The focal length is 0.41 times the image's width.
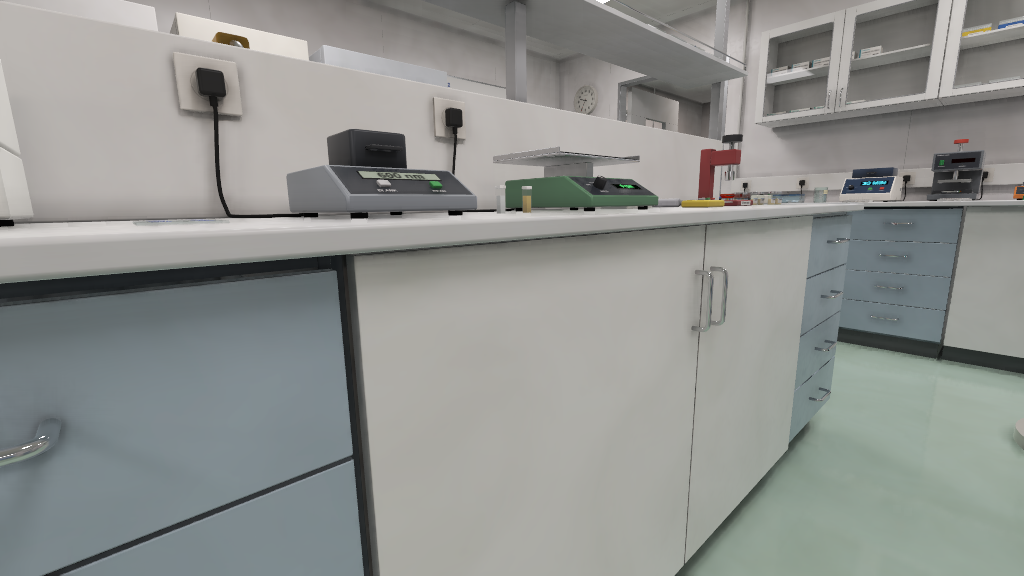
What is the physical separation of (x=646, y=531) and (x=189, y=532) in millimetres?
759

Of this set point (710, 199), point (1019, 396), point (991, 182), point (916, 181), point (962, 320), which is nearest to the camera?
point (710, 199)

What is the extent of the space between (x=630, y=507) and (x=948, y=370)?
102.59 inches

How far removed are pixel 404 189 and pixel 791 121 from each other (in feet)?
11.837

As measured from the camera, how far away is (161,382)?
31.4 cm

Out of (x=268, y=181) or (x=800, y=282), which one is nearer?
(x=268, y=181)

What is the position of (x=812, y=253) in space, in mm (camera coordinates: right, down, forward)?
(920, -106, 1346)

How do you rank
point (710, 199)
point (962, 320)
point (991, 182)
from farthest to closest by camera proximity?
point (991, 182)
point (962, 320)
point (710, 199)

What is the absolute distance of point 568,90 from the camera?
4.933m

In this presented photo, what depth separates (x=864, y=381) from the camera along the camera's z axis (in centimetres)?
220.3

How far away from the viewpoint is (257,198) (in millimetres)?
774

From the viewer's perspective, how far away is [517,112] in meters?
1.142

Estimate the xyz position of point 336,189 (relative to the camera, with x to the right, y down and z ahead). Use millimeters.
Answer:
(-220, -123, 550)

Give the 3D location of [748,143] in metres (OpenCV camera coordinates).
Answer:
(1.955, -1.195, 3.635)

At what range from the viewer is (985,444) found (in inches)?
63.85

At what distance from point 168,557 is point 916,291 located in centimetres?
331.9

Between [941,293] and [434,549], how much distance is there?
10.150 feet

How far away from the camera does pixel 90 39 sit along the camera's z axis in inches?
24.15

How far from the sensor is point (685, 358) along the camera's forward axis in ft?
2.797

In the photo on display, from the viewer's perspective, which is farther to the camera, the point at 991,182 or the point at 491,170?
the point at 991,182

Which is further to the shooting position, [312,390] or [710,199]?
[710,199]

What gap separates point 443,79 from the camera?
3.191m

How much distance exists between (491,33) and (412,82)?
12.394 ft
